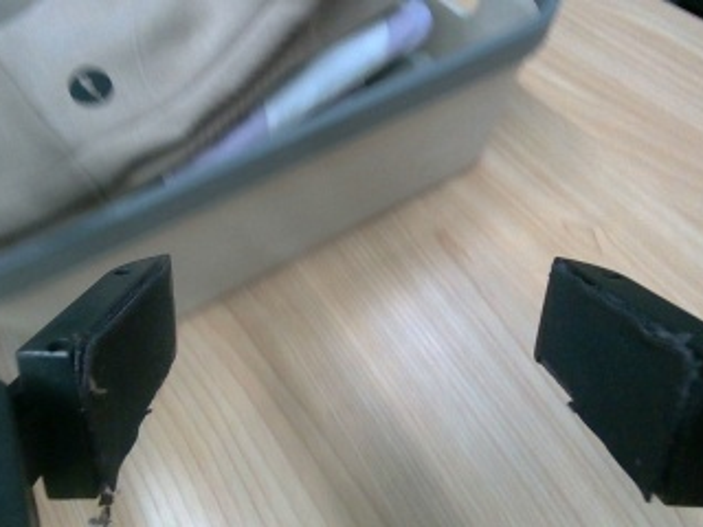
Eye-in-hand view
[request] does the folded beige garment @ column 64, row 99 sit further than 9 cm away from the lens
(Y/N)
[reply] Y
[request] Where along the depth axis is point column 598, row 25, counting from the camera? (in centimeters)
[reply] around 32.9 cm
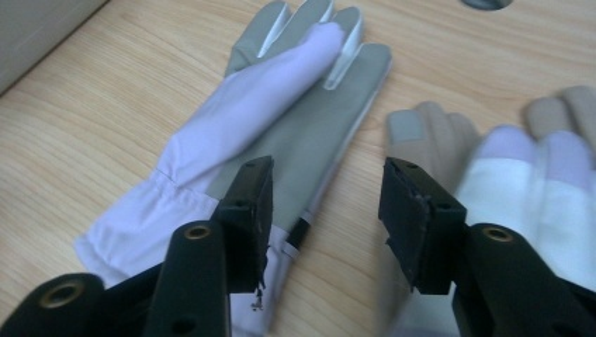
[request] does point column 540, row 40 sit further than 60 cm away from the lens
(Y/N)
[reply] N
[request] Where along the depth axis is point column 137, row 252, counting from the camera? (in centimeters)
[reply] around 15.3 cm
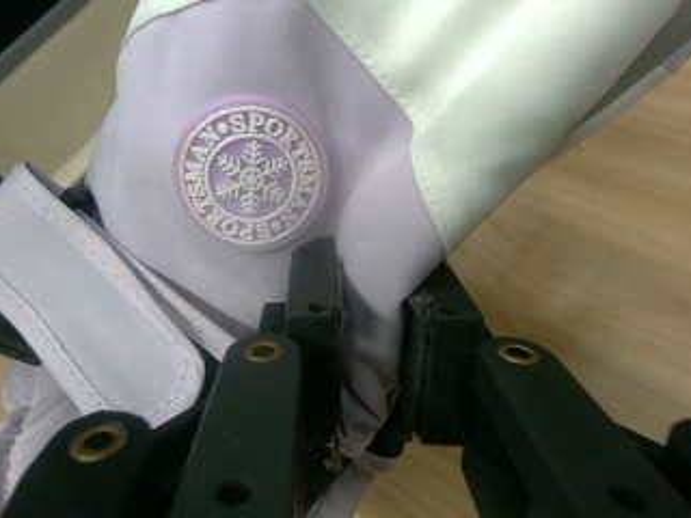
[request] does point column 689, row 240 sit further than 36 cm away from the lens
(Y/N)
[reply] N
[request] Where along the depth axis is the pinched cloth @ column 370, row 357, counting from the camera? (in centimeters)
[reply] around 8.8 cm
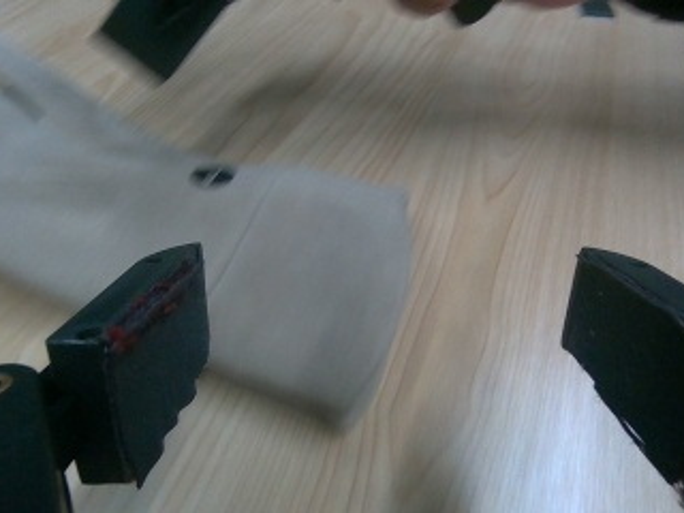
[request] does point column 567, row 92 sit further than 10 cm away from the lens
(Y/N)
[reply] Y
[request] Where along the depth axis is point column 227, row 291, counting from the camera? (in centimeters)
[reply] around 17.0 cm
